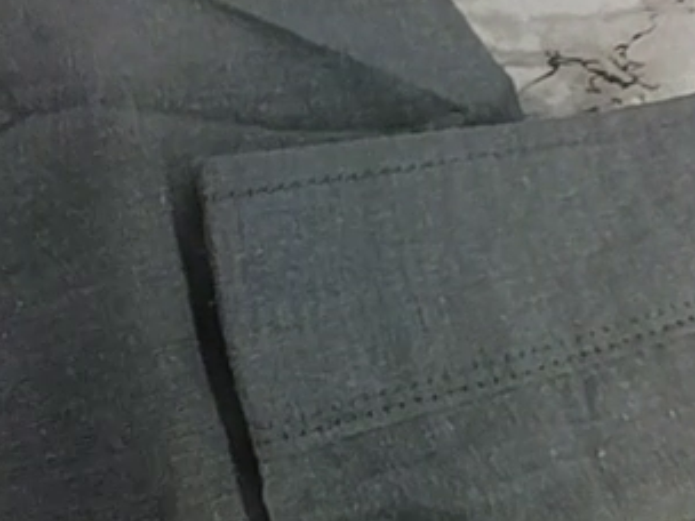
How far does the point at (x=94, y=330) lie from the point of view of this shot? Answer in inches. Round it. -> 6in.
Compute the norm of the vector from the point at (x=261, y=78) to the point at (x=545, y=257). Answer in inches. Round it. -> 3in.
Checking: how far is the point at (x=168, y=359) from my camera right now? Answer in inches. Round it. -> 6in.
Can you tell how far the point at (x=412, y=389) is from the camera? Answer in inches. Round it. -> 6in.
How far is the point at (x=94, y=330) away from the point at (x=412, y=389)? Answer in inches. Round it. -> 3in.
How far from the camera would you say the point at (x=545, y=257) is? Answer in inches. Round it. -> 6in.
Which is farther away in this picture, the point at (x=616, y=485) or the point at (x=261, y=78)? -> The point at (x=261, y=78).
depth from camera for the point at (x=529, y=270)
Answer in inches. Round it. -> 6in.
